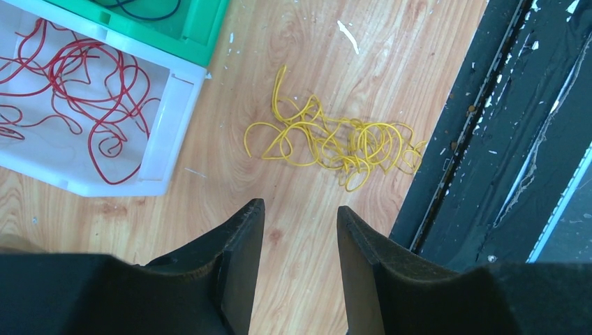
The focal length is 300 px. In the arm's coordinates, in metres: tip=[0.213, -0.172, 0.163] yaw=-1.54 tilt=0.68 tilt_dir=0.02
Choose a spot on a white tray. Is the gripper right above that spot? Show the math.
White tray: pixel (165, 132)
Going straight down, the gripper lands at: (301, 159)
Offset right in the image ~ -0.114 m
Offset up in the image ~ 0.027 m
Image right, in the arm's axes = (cos(yaw), sin(yaw)) = (cos(-1.54), sin(-1.54)) = (0.031, -1.000)
Image up, in the arm's axes = (-sin(yaw), cos(yaw)) = (1.000, 0.031)
Move = offset right * image right + offset up * image up = -0.114 * (0.031, -1.000) + 0.027 * (1.000, 0.031) = (0.023, 0.115) m
Goal = tip + move = (0.213, -0.172) + (0.023, 0.115) = (0.236, -0.057) m
Distance to move = sqrt(0.023**2 + 0.115**2) = 0.117 m
Lined up (within 0.02 m)? 0.117 >= 0.02, so no
